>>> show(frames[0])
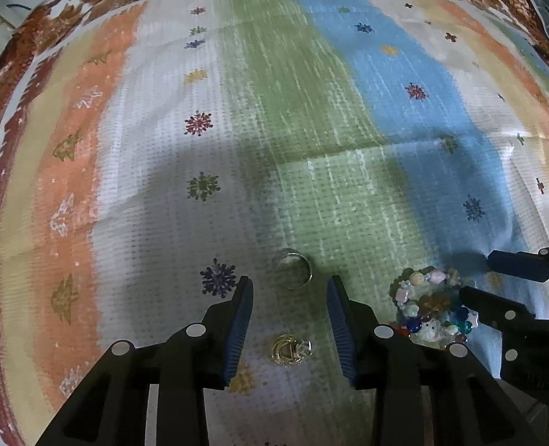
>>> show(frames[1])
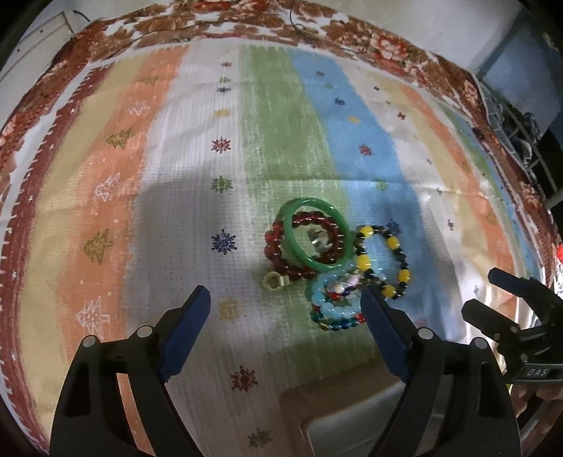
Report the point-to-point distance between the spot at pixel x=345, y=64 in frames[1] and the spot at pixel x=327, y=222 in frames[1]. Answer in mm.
466 millimetres
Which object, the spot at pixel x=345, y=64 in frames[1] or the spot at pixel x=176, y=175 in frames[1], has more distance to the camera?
The spot at pixel x=345, y=64 in frames[1]
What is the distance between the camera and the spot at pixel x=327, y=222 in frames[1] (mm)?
216 millimetres
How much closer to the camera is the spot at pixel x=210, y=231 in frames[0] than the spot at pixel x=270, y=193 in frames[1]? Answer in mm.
65 millimetres
